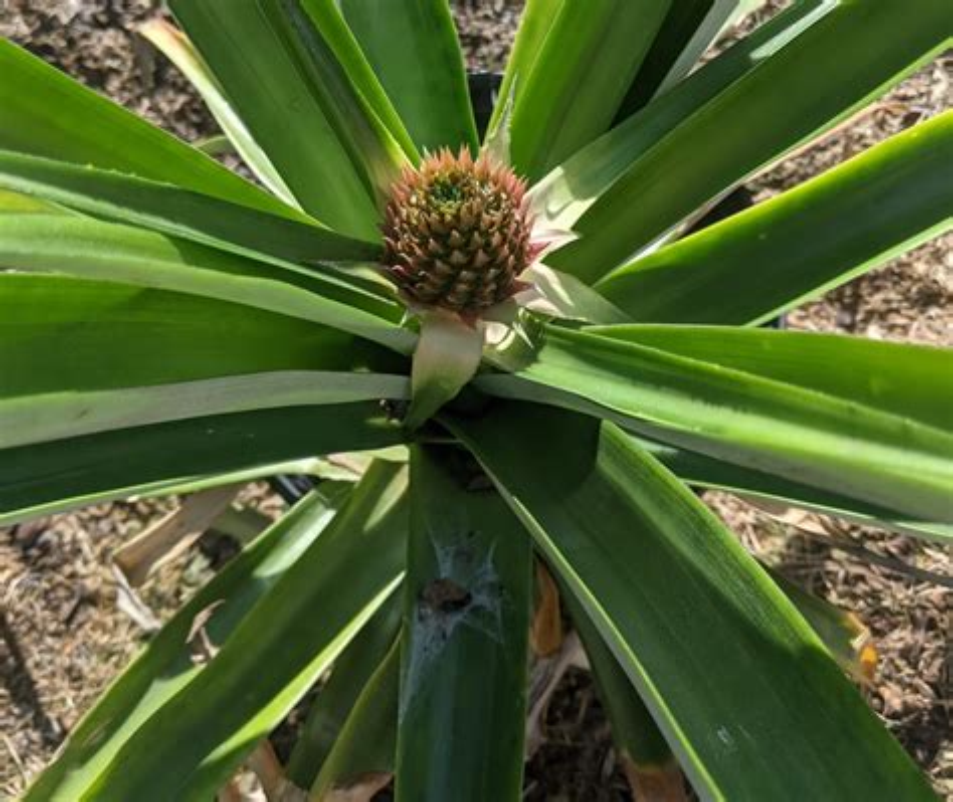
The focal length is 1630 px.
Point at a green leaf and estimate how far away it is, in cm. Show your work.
Position in the image: (344, 694)
Endpoints: (294, 782), (399, 597)
Apparent size = √((399 - 294)² + (782 - 597)²) = 213 px
Real size ≈ 12.0 cm
Depth = focal length · real size / apparent size = 1630 · 12.0 / 213 = 91.8 cm
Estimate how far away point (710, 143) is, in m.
0.78
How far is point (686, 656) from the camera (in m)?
0.69
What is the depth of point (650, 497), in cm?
72.0
